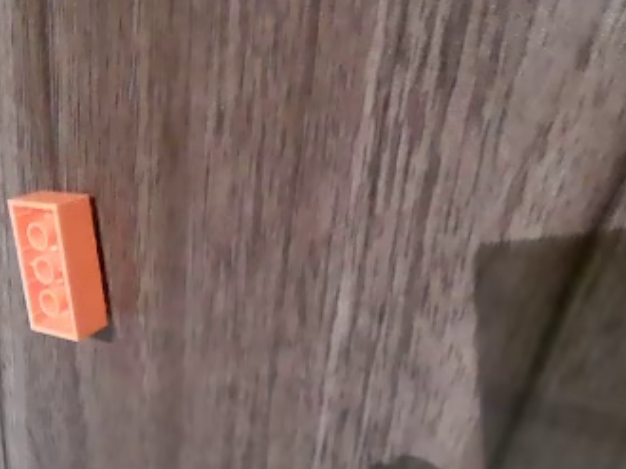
- Work out how far point (401, 420) is from the block at (55, 264). Report lengths in cm. Roughly is fine. Say it as you would aloud.
- Nine centimetres
- what's the real distance point (69, 399) to point (35, 179)
Report lengths in cm. Roughly is fine. Say it as you would aloud.
- Seven centimetres
- Verify: point (401, 420) has smaller depth from the camera than the block at (55, 264).
- Yes
- How much distance separates the camera from point (69, 399)? Report lengths in cm. Roughly is fine. Say it as you would aloud.
- Eighteen centimetres
- I'd like the distance from the camera to point (35, 179). Report lengths in cm. Roughly is fine. Say it as you would aloud.
- Seventeen centimetres
- What's the as-the-crow-flies distance from point (289, 232) to point (475, 412)? Report lengths in cm. Roughly is fine. Say it as you would aloud.
- Five centimetres
